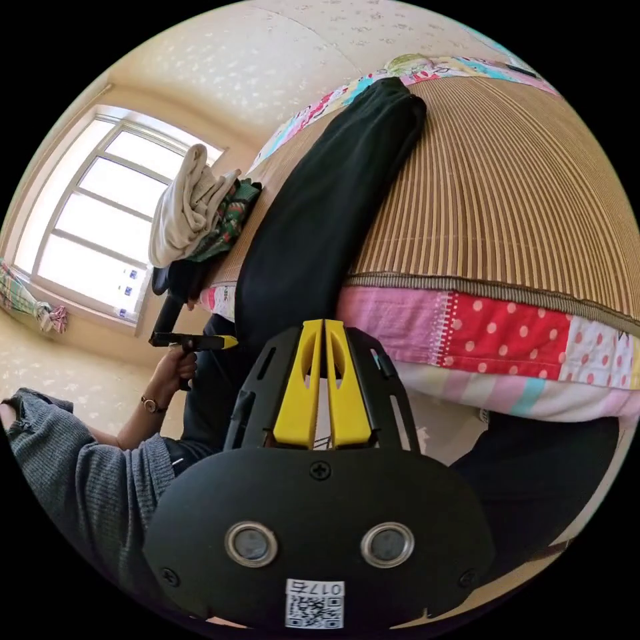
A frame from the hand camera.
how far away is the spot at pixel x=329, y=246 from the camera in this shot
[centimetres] Roughly 18.8 cm
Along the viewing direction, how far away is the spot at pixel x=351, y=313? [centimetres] Roughly 18.0 cm
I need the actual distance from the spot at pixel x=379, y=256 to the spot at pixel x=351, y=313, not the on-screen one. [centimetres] Roughly 6.2 cm
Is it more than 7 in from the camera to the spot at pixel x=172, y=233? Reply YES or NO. YES
